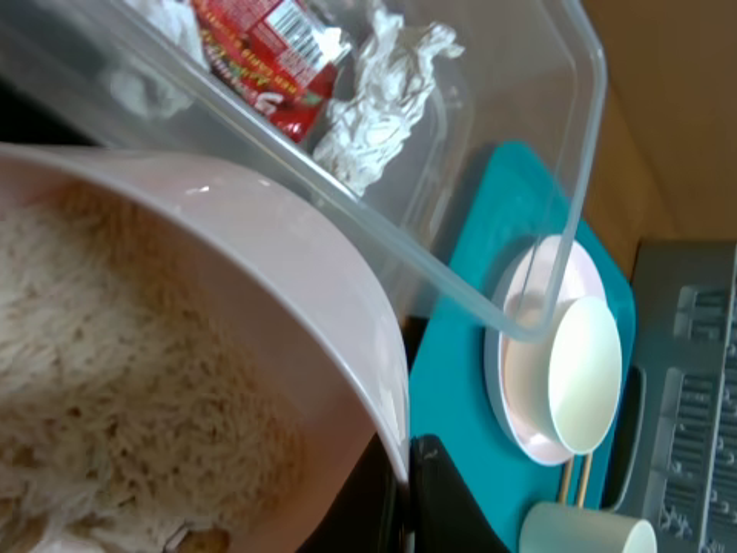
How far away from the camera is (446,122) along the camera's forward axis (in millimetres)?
340

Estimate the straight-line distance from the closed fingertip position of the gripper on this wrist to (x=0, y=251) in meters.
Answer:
0.099

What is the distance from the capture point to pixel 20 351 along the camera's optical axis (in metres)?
0.122

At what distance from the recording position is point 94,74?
203 mm

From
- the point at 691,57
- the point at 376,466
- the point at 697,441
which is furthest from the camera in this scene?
the point at 691,57

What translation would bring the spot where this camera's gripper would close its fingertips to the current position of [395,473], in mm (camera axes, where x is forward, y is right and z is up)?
(-21, -2, 5)

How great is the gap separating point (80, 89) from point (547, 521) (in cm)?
40.6

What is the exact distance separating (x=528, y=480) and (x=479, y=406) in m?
0.097

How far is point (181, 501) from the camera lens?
13.0 centimetres

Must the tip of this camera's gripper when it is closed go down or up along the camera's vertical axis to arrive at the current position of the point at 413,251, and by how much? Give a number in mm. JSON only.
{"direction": "up", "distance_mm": 43}

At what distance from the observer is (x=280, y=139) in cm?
15.5

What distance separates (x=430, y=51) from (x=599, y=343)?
277 mm

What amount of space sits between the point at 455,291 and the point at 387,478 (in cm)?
12.7

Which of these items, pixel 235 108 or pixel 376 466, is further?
pixel 235 108

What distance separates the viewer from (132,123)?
0.212 meters

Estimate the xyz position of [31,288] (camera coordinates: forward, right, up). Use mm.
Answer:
(122, -78, -3)

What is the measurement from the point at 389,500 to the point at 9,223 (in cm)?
10.3

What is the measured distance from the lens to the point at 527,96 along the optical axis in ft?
1.027

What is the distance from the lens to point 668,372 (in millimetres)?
487

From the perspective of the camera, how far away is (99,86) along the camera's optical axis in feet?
0.669

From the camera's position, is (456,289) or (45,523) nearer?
(45,523)

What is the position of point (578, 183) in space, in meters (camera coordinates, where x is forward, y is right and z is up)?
(0.259, 0.112, 0.050)

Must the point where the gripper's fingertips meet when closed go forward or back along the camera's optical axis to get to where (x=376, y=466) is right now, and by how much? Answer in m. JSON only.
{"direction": "back", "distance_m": 0.018}

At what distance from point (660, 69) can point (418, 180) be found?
1.197 feet

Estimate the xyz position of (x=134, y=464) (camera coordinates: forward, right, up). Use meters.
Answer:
(0.129, -0.058, -0.047)

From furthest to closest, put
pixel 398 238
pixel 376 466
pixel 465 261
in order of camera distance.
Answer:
pixel 465 261
pixel 398 238
pixel 376 466

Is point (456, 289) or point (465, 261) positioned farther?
point (465, 261)
